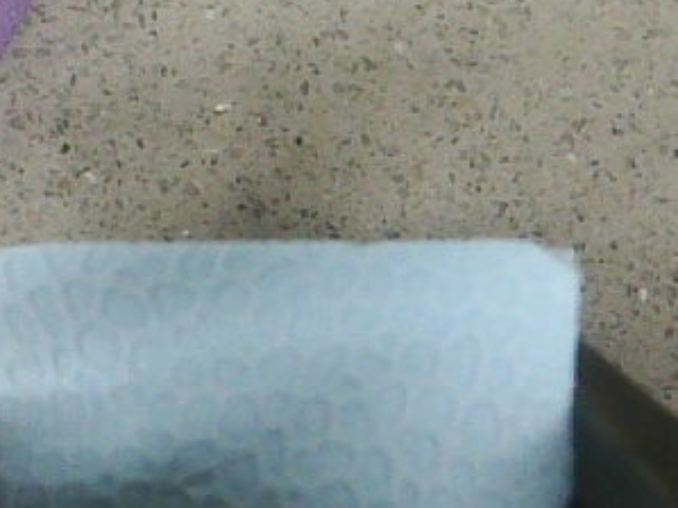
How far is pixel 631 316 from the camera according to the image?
26.6cm

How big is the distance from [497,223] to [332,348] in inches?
6.69

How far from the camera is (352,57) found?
271 millimetres

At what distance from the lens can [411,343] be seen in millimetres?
102

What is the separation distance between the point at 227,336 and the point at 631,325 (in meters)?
0.182

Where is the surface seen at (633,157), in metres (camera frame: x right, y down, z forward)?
(0.072, -0.024, 0.276)

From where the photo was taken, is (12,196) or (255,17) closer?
(12,196)

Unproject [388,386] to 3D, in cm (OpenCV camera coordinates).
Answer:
(0.4, 1.2, 10.1)

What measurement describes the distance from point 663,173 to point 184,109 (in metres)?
0.117

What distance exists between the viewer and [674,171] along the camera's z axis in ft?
0.909

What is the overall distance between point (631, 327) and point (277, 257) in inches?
7.06

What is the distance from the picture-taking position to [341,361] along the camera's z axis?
0.332 feet

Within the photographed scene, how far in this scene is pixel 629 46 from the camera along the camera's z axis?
28.4cm

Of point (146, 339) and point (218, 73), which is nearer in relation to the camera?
point (146, 339)

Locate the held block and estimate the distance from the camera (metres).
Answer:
[261, 386], 0.101 metres

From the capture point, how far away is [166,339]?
101 millimetres

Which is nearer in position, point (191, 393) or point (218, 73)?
point (191, 393)

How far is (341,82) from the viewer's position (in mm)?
269
